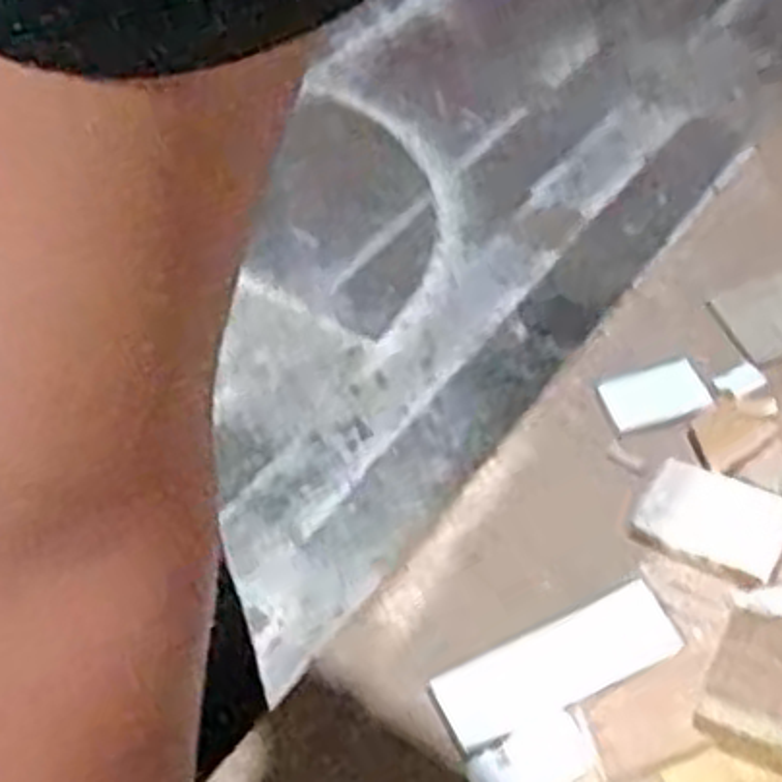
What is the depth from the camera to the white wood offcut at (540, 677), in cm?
62.1
